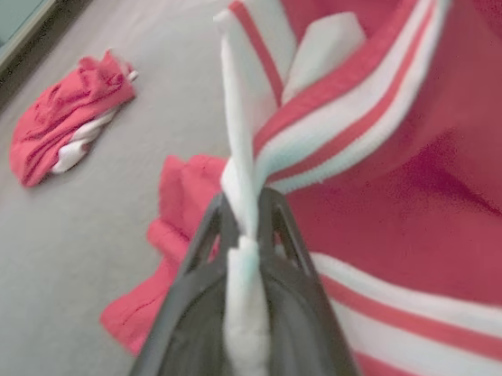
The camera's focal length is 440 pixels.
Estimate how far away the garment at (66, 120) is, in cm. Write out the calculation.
Physical span ≈ 16.4 cm
Endpoints: (17, 175), (121, 60)
Span in the image = √((121 − 17)² + (175 − 60)²) = 155 px
Distance = focal length × physical span ÷ span in the image = 440 × 16.4 ÷ 155 = 46.6 cm
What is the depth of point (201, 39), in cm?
46.1
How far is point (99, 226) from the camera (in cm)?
35.7
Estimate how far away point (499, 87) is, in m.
0.12
